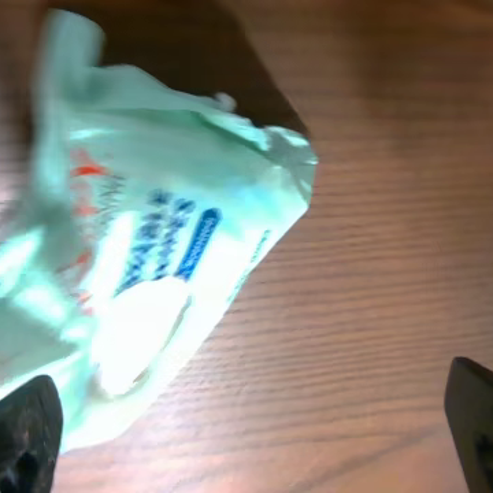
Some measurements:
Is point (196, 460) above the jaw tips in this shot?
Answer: No.
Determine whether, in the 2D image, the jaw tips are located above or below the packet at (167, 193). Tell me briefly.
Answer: The jaw tips appear below the packet at (167, 193) in the 2D image.
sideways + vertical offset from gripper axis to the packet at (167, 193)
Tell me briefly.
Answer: Go 0.016 metres left and 0.040 metres up.
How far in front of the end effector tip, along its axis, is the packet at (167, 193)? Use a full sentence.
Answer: The gripper's remaining advance to be level with the packet at (167, 193) is 0.023 metres.
